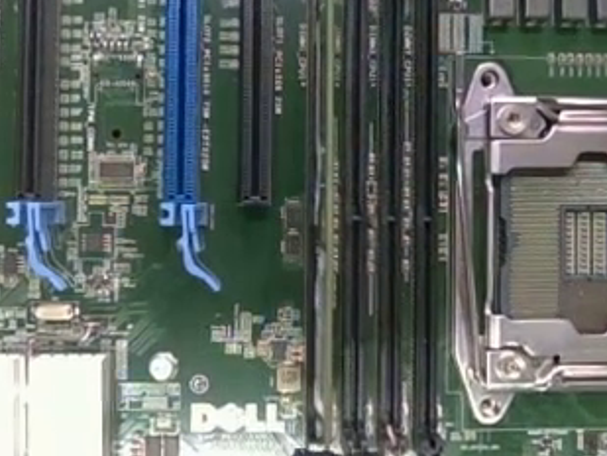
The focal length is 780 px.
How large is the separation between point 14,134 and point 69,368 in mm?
68

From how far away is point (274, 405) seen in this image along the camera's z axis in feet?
0.736

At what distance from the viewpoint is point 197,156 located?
0.717 ft

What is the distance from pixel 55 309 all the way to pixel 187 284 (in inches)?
1.50

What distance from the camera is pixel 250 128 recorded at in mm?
220

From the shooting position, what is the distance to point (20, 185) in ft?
0.706

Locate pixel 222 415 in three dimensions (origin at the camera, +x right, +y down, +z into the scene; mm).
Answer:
(-23, 53, 224)

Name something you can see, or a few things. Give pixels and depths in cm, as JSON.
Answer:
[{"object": "open CPU socket", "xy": [586, 236], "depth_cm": 22.4}, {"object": "heatsink", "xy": [26, 431], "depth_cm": 21.3}, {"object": "ram", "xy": [321, 183], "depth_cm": 22.2}]

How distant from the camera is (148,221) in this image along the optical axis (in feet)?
0.728

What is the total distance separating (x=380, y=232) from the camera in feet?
0.731

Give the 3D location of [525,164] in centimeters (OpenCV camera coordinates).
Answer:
(6.2, -1.8, 21.7)

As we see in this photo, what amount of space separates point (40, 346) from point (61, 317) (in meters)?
0.010

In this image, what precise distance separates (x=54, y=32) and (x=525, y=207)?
14.4cm

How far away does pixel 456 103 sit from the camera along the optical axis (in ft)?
0.725

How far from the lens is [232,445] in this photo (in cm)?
22.4
